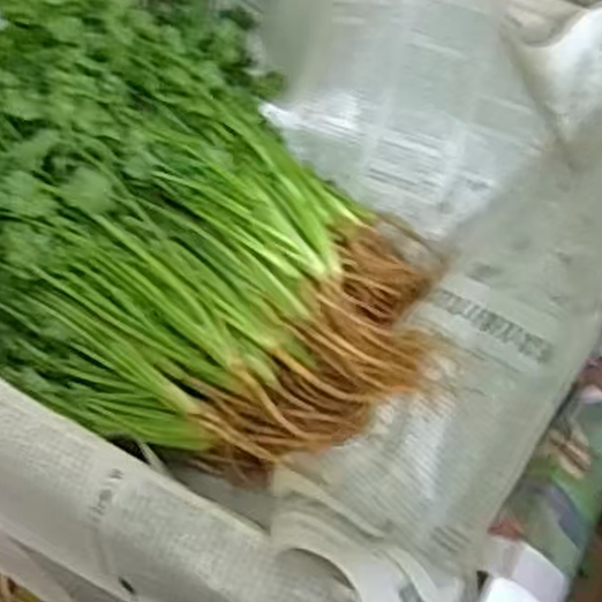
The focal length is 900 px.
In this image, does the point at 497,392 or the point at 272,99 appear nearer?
the point at 497,392

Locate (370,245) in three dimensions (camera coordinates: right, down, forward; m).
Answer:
(0.051, -0.043, 0.679)

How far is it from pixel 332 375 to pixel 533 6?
28.3 cm

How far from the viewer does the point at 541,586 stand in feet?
1.497

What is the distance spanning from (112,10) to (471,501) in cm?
40.1

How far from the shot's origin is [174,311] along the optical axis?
1.839 ft

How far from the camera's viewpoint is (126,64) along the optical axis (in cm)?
59.5

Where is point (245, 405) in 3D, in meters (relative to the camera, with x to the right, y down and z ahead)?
(-0.036, 0.065, 0.578)

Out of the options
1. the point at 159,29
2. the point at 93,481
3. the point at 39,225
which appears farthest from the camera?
the point at 159,29

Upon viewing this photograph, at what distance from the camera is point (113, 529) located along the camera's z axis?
46.3 cm

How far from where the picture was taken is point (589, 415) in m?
0.487

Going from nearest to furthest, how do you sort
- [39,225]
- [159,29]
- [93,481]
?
[93,481] → [39,225] → [159,29]

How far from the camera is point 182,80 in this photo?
0.609m

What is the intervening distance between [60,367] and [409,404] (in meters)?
0.217

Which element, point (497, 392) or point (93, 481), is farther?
point (497, 392)

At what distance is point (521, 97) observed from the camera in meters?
0.653

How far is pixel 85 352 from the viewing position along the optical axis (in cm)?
55.2

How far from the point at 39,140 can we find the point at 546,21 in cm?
34.9

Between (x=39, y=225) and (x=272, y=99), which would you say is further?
(x=272, y=99)

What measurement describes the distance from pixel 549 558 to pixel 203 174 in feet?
0.990

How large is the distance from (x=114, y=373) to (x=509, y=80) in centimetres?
34.8

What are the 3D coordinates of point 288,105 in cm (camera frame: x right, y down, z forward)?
(-1.0, -15.3, 69.5)

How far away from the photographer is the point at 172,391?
549 mm
